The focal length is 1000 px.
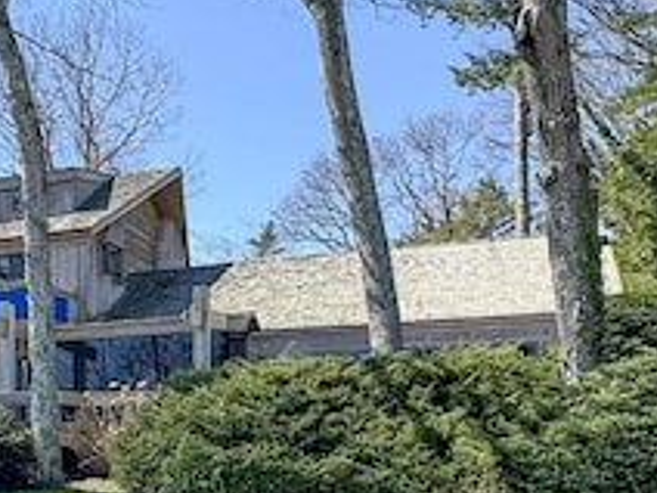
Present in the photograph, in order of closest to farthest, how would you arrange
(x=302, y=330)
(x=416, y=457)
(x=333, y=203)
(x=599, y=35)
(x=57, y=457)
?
(x=416, y=457) < (x=57, y=457) < (x=302, y=330) < (x=599, y=35) < (x=333, y=203)

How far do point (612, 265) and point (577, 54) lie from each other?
6222mm

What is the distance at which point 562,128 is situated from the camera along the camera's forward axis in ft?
28.9

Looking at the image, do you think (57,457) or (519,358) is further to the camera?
(57,457)

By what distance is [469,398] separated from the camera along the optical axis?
8292 mm

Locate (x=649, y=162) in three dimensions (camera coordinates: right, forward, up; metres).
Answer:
(7.13, 25.88, 1.83)

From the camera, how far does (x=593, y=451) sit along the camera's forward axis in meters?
7.48

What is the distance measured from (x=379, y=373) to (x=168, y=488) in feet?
7.16

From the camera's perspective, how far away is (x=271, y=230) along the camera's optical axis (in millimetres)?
39709

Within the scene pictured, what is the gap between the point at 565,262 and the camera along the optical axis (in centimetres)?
864

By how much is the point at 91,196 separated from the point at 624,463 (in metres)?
18.0

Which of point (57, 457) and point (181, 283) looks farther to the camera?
point (181, 283)

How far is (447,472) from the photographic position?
8.02 m

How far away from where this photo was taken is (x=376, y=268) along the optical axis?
1099 centimetres

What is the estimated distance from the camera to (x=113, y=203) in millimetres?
22842

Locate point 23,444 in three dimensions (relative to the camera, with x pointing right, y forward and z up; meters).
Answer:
(-3.67, 11.60, -2.40)

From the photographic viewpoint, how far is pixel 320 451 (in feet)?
28.5

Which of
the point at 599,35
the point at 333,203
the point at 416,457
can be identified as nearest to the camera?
the point at 416,457

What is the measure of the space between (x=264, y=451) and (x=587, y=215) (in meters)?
3.27

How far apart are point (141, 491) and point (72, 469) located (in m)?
4.29

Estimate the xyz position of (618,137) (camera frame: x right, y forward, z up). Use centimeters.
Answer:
(687, 2755, 258)

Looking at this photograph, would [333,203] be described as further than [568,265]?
Yes

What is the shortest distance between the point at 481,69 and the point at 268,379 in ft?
62.2
